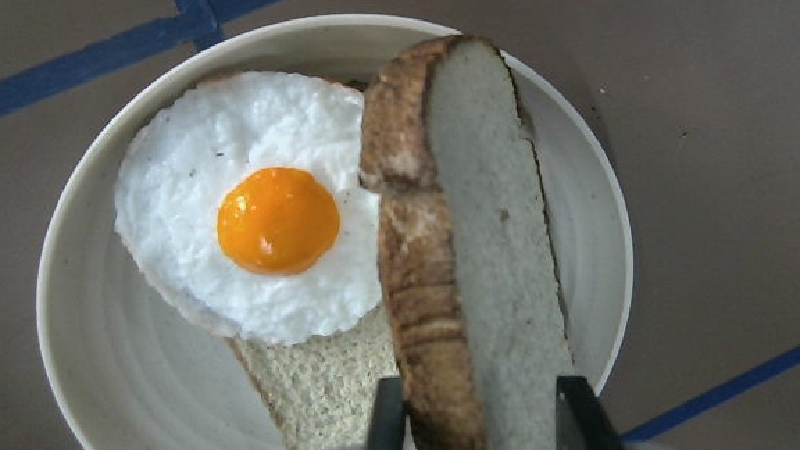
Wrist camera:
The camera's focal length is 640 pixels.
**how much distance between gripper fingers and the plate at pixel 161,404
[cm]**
Approximately 13.2 cm.

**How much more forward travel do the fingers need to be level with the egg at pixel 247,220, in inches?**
Around 1.5 in to go.

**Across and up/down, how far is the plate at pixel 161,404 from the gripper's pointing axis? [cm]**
Move 11.0 cm left and 2.7 cm down.

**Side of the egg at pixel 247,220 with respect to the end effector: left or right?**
I'm going with left.

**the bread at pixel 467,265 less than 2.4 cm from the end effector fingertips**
No

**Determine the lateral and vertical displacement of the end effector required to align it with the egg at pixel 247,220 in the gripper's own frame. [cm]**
The gripper should go 6.8 cm left and 4.4 cm up.

